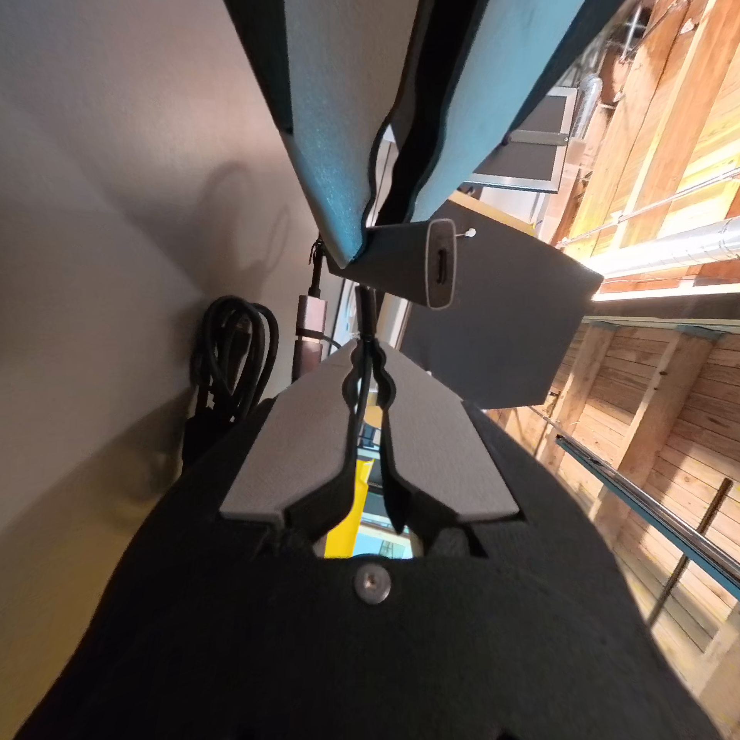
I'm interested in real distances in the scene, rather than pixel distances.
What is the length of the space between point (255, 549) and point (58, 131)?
0.359 ft

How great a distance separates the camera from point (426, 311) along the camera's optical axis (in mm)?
433

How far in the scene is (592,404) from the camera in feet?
12.905

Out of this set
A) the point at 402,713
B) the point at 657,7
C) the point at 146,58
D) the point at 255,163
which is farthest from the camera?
the point at 657,7

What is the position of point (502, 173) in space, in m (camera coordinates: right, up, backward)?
(0.332, 0.492, -0.777)

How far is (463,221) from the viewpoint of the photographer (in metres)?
0.405

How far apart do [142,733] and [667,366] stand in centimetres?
375.3

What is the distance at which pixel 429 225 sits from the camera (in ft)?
0.259

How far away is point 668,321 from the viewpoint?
2675mm

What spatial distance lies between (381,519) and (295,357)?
0.995 metres

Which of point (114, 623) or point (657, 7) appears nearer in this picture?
point (114, 623)

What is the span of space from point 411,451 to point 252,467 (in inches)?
1.52

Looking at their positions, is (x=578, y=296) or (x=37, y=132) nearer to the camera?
(x=37, y=132)

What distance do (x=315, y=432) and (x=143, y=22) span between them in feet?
0.416

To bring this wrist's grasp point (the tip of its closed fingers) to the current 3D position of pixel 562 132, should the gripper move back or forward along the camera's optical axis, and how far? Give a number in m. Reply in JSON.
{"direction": "forward", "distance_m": 0.607}

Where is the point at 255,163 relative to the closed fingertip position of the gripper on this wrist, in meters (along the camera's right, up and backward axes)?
(-0.059, 0.093, -0.008)

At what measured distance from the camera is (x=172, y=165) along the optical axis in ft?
0.366

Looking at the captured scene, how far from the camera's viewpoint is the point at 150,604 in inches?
1.98

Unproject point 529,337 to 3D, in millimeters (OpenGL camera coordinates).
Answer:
(288, 59, -561)

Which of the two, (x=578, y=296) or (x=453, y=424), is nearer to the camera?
(x=453, y=424)

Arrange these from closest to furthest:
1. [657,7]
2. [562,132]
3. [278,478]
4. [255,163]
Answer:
1. [278,478]
2. [255,163]
3. [562,132]
4. [657,7]

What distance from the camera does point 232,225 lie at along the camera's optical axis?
156 mm

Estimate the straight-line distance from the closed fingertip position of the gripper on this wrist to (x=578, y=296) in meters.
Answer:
0.601

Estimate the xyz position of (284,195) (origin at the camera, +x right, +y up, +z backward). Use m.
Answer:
(-0.056, 0.114, -0.203)

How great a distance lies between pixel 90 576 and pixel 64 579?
1.3 centimetres

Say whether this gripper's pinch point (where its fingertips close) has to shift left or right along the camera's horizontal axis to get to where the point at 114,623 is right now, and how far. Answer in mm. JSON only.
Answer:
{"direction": "left", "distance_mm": 39}

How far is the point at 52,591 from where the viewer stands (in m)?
0.109
